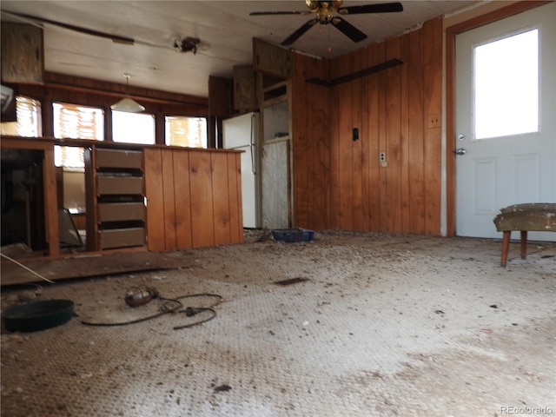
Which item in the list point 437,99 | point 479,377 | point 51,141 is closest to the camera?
point 479,377

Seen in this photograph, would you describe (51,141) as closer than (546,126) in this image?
Yes

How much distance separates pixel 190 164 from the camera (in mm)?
3426

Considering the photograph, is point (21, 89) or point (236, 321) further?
point (21, 89)

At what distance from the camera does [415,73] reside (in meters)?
4.34

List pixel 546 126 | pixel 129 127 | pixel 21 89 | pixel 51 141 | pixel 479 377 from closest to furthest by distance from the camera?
pixel 479 377 < pixel 51 141 < pixel 546 126 < pixel 21 89 < pixel 129 127

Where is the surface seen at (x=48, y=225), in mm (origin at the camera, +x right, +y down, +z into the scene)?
(-1793, 132, 2713)

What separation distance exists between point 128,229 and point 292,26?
127 inches

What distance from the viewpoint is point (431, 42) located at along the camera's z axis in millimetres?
4195

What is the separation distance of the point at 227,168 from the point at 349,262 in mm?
1733

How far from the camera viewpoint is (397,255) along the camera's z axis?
9.32 ft

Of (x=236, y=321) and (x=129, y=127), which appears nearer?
(x=236, y=321)

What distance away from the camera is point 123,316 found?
4.83 ft

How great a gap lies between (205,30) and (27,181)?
292 centimetres

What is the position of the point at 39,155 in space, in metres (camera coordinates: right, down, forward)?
(-2.10, -0.47, 3.06)

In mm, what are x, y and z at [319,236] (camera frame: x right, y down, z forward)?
(526, 360, 4434)

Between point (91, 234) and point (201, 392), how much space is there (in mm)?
2589

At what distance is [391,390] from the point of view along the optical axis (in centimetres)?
89

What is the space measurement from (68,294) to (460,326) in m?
1.87

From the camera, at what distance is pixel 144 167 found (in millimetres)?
3162

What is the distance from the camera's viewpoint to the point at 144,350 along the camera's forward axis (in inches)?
44.5

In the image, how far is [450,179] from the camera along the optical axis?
159 inches

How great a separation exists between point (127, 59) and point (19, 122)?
2.42m
